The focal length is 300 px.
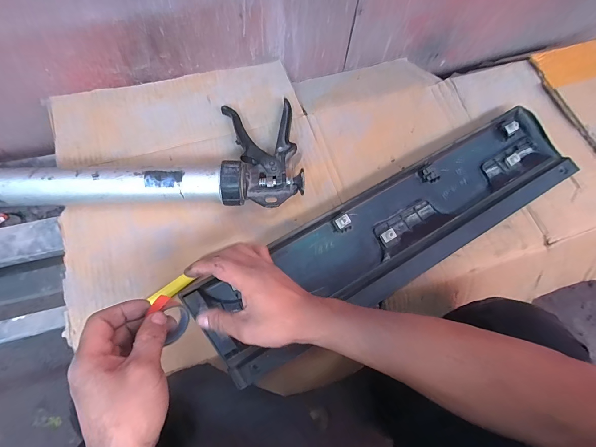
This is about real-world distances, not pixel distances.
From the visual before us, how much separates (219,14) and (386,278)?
18.34 inches

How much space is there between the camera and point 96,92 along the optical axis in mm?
522

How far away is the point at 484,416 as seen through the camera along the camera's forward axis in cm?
25.2

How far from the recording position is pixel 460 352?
26.1 centimetres

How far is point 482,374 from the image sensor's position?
24.9cm

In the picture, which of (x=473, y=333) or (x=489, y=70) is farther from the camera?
(x=489, y=70)

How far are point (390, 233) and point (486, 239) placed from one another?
0.155m

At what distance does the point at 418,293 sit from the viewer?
1.466 ft

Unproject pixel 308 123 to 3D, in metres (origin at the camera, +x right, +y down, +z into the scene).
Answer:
(0.017, -0.170, 0.517)

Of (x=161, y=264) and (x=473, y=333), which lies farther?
(x=161, y=264)

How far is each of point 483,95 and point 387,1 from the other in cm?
23.7

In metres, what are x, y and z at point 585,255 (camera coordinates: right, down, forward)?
(0.493, 0.055, 0.522)

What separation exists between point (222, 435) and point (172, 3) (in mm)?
792

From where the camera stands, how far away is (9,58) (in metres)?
0.451

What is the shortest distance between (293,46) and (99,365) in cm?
56.6

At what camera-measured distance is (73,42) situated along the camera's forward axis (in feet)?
1.484

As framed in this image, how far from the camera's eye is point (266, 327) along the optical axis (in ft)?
0.985

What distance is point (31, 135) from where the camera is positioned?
0.577m

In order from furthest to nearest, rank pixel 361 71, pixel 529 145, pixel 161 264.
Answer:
pixel 361 71
pixel 529 145
pixel 161 264

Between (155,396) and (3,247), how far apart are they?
14.36 inches

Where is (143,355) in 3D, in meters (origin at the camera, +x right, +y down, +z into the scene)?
(-0.132, 0.112, 0.259)

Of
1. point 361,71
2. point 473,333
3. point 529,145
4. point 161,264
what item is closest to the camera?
point 473,333

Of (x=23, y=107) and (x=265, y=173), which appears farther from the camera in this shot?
(x=23, y=107)
